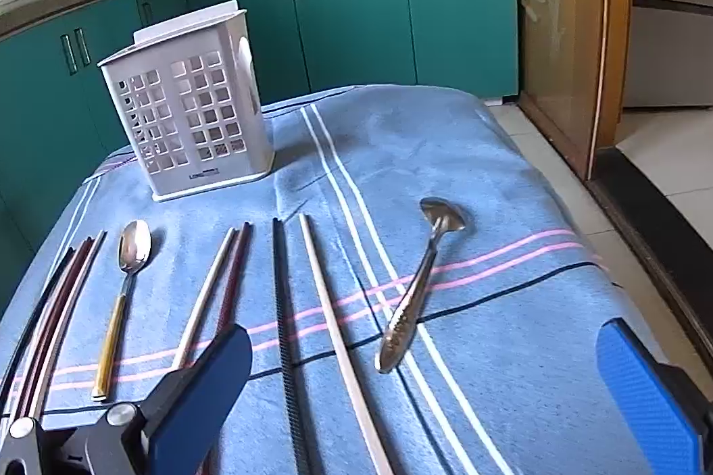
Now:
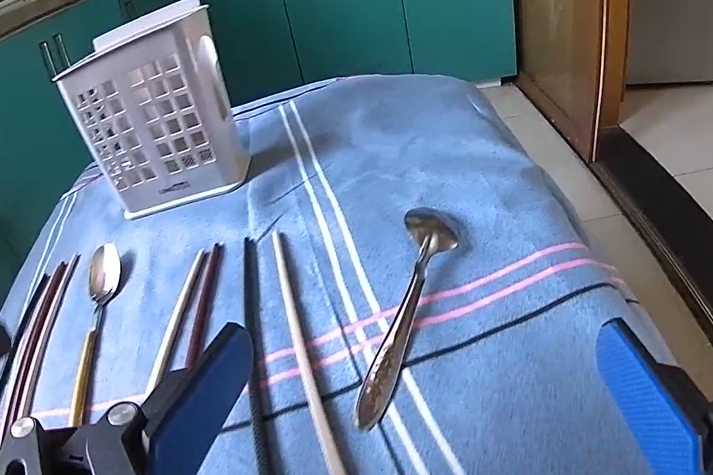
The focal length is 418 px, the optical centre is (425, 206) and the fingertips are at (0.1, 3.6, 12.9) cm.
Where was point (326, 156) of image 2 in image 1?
[345, 153]
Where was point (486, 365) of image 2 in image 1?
[489, 322]
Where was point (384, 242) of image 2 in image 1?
[400, 224]
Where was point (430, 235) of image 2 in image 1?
[442, 217]
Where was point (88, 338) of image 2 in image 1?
[119, 302]
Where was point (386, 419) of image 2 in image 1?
[403, 364]
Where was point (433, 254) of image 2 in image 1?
[444, 233]
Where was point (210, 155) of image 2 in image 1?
[242, 145]
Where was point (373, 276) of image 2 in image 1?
[391, 250]
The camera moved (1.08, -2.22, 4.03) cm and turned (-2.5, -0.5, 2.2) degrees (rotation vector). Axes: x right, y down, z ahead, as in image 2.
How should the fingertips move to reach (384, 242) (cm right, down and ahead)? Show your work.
Same point in image 1: (400, 224)
Lens distortion: small
Without the rotation = (400, 224) rotated by (2.5, 0.5, -2.2) degrees = (404, 207)
Disparity in y = 207 − 242 = -35 px
Pixels from centre = 207 − 206 = 1 px
Depth = (focal length × move down − pixels from centre × move ahead) / disparity = (418 × (-2.22) − 1 × 4.03) / (-35) = (-927.96 − 4.03) / (-35) = -931.99 / (-35) = 26.6 cm
Right of the camera = (x − centre x) × depth / focal length = (384 − 425) × 26.6 / 418 = -2.6 cm
Down from the camera = (y − centre y) × depth / focal length = (242 − 206) × 26.6 / 418 = 2.3 cm
Offset = (right, down, depth) − fingertips = (-2.6, 2.3, 26.6) − (0.1, 3.6, 12.9) = (-2.7, -1.3, 13.7) cm
Would the fingertips close on that exact spot? no
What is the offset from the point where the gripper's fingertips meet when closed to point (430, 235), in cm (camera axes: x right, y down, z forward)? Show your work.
Same point in image 1: (442, 217)
Lens distortion: small
Without the rotation = (442, 217) rotated by (2.5, 0.5, -2.2) degrees = (446, 198)
Disparity in y = 198 − 235 = -37 px
Pixels from centre = 198 − 206 = -8 px
Depth = (focal length × move down − pixels from centre × move ahead) / disparity = (418 × (-2.22) − (-8) × 4.03) / (-37) = (-927.96 − (-32.24)) / (-37) = -895.72 / (-37) = 24.2 cm
Right of the camera = (x − centre x) × depth / focal length = (430 − 425) × 24.2 / 418 = 0.3 cm
Down from the camera = (y − centre y) × depth / focal length = (235 − 206) × 24.2 / 418 = 1.7 cm
Offset = (right, down, depth) − fingertips = (0.3, 1.7, 24.2) − (0.1, 3.6, 12.9) = (0.2, -1.9, 11.3) cm
Would the fingertips close on that exact spot? no
